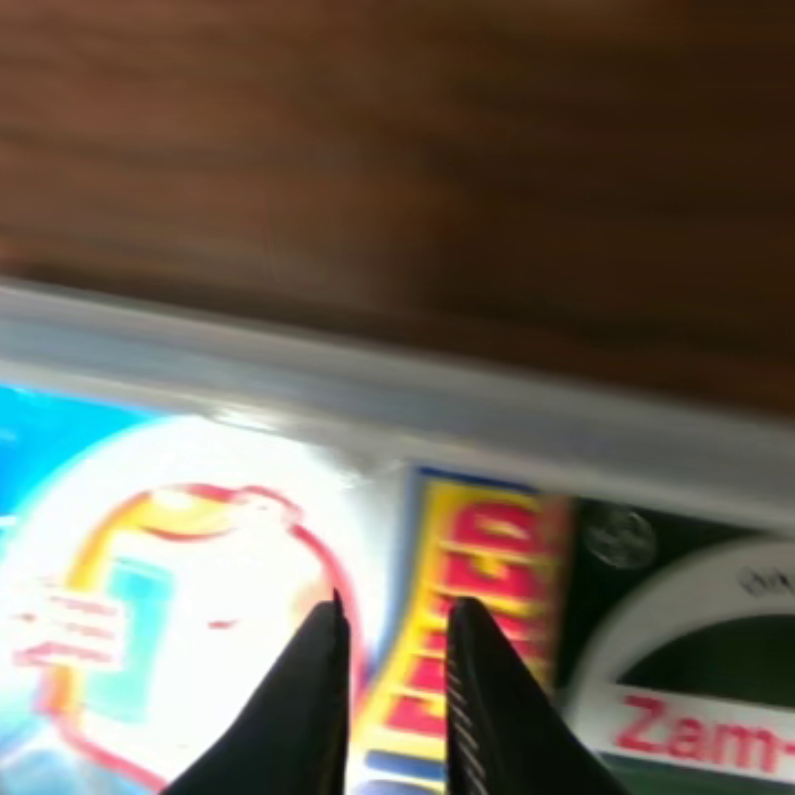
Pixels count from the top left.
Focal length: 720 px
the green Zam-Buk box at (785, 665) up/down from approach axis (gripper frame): Down by 1.0 in.
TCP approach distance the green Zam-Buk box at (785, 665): 1.0 in.
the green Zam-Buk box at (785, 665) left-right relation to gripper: Right.
